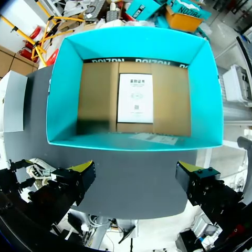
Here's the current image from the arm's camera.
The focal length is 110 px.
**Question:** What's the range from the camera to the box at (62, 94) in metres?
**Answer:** approximately 0.258 metres

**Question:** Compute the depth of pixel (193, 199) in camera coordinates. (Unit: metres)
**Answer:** approximately 0.062 metres

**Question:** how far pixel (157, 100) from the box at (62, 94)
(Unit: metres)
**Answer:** approximately 0.287 metres

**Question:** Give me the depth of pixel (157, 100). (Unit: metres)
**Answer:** approximately 0.337 metres

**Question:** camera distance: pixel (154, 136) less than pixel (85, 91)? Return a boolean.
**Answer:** true

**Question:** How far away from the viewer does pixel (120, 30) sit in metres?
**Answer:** approximately 0.203 metres

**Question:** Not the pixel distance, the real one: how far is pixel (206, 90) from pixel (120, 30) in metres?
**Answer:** approximately 0.278 metres

